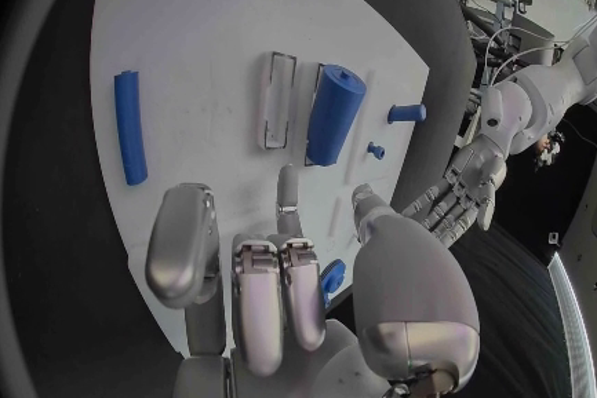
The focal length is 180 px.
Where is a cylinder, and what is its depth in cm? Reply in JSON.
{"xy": [334, 113], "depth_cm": 12.3}
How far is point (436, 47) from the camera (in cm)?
24.2
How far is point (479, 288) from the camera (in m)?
1.04
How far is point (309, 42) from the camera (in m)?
0.12
